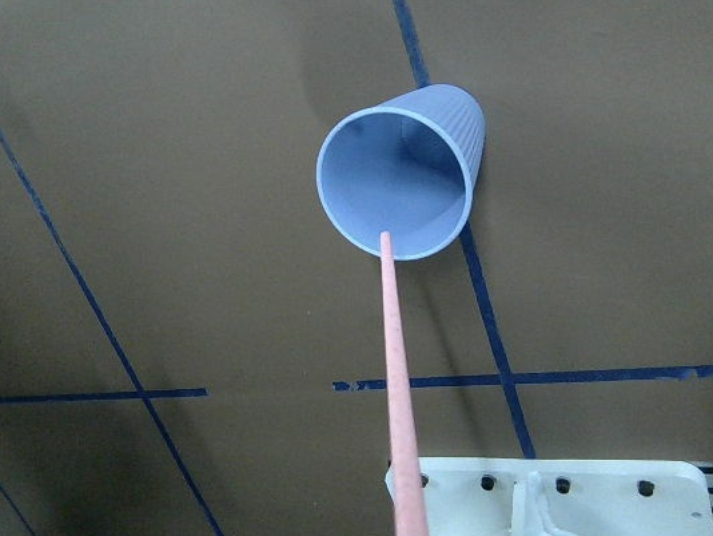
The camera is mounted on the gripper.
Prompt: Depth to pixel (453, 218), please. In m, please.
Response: ~0.330 metres.

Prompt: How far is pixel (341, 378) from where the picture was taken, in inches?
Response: ~21.5 inches.

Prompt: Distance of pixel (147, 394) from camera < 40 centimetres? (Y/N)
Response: N.

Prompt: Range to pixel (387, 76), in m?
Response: ~0.398 metres.

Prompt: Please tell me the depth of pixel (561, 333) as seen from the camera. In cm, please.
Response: ~44.0 centimetres.

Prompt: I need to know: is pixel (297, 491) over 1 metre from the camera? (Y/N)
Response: N.

